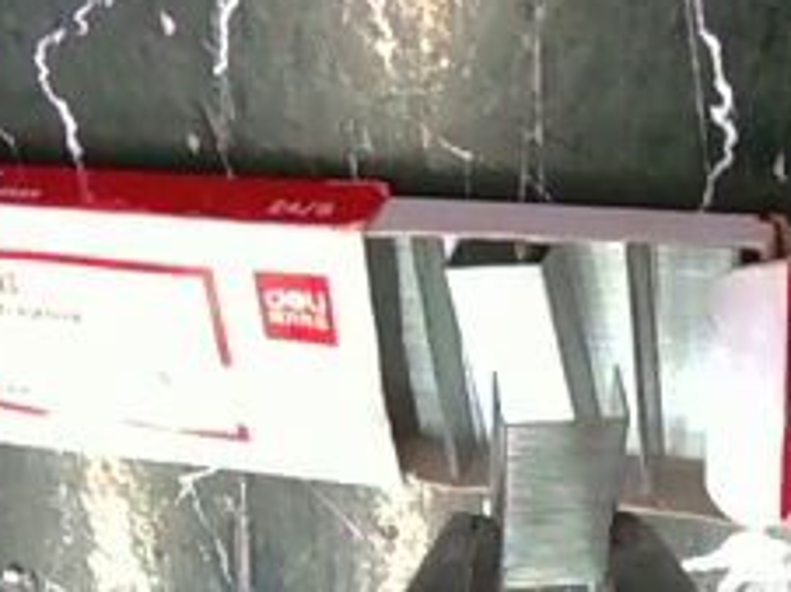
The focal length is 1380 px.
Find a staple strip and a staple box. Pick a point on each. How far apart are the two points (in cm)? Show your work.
Staple strip: at (565, 481), depth ≈ 14.8 cm
Staple box: at (148, 338), depth ≈ 17.5 cm
Difference in the image plane ≈ 5.6 cm
Depth difference = 17.5 − 14.8 = 2.7 cm
Straight-line distance = √(difference in the image plane² + depth difference²) = √(5.6² + 2.7²) = 6.2 cm
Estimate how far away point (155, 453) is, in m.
0.187
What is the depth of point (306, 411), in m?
0.176
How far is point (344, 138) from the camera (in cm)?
16.4
